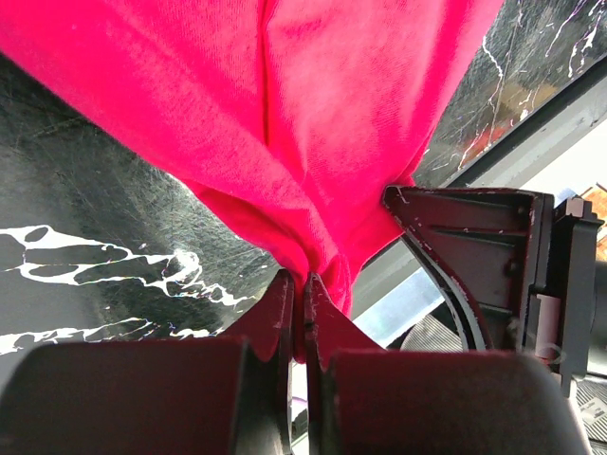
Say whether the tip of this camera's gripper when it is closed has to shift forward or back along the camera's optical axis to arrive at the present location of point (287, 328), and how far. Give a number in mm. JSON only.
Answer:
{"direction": "back", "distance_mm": 62}

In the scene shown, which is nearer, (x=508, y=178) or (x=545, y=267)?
(x=545, y=267)

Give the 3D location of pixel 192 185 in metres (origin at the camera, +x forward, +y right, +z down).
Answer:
(0.126, -0.039, -0.016)

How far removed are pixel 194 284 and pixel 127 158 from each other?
9.1 centimetres

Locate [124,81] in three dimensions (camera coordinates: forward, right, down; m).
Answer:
(0.089, -0.044, -0.037)

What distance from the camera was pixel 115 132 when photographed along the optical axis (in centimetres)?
10.1

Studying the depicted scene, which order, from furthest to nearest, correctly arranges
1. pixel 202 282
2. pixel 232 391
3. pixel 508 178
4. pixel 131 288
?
pixel 508 178 → pixel 202 282 → pixel 131 288 → pixel 232 391

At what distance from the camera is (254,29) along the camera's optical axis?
10.4cm

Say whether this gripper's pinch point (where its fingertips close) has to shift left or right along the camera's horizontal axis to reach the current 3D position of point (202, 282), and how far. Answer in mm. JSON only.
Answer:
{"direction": "left", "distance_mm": 52}

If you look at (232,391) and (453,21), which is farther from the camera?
(453,21)

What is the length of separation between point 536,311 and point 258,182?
14.0 cm

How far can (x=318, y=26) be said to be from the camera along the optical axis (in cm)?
11.3

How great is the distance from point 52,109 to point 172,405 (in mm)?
92

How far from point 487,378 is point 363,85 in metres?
0.130

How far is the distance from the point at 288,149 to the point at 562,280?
0.138 meters

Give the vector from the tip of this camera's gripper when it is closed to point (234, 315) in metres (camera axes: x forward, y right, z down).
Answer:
(0.096, -0.045, 0.037)

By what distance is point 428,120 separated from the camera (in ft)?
0.561

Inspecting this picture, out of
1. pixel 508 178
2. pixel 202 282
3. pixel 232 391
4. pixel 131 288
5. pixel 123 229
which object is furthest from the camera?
pixel 508 178

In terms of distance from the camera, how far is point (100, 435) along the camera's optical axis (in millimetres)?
29

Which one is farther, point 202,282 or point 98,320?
point 202,282

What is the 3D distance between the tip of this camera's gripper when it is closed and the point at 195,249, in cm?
5.3

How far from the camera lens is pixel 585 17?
21.8cm

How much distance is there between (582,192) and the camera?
0.754 m

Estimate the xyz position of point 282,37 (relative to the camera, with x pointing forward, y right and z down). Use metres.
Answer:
(0.108, -0.007, -0.057)

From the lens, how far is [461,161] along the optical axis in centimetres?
27.3

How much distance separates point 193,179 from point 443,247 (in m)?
0.137

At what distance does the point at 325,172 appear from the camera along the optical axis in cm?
16.4
